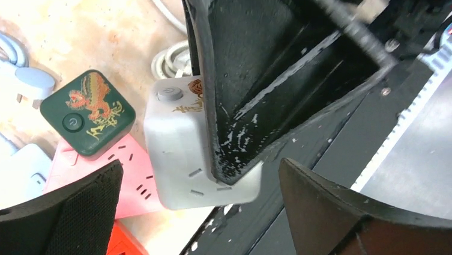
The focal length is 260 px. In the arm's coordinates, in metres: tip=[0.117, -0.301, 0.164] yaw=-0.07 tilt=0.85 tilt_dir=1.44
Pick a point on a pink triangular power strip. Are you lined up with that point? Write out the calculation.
Pink triangular power strip: at (71, 166)
Where the gripper would land if lowered vertically: (202, 164)
Offset right in the image ~ -0.118 m
Offset up in the image ~ -0.016 m
Image right, in the arm's axes = (cos(yaw), sin(yaw)) = (cos(-0.07), sin(-0.07)) = (0.998, -0.070)
Image up, in the arm's axes = (-sin(yaw), cos(yaw)) = (0.070, 0.998)
Move = offset right * image right + offset up * image up = -0.118 * (0.998, -0.070) + (-0.016) * (0.070, 0.998) = (-0.119, -0.008) m
Goal = tip + move = (0.117, -0.301) + (-0.119, -0.008) = (-0.002, -0.309) m
Distance to move = sqrt((-0.119)**2 + (-0.008)**2) = 0.119 m
Lined up (within 0.02 m)? 0.119 >= 0.02, so no
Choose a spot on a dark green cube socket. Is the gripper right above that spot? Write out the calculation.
Dark green cube socket: at (87, 111)
Where the gripper would land if lowered vertically: (202, 164)
Offset right in the image ~ -0.088 m
Offset up in the image ~ 0.034 m
Image right, in the arm's axes = (cos(yaw), sin(yaw)) = (cos(-0.07), sin(-0.07)) = (0.998, -0.070)
Image up, in the arm's axes = (-sin(yaw), cos(yaw)) = (0.070, 0.998)
Move = offset right * image right + offset up * image up = -0.088 * (0.998, -0.070) + 0.034 * (0.070, 0.998) = (-0.085, 0.040) m
Goal = tip + move = (0.117, -0.301) + (-0.085, 0.040) = (0.032, -0.261) m
Distance to move = sqrt((-0.085)**2 + 0.040**2) = 0.094 m
Lined up (within 0.02 m)? 0.094 >= 0.02, so no
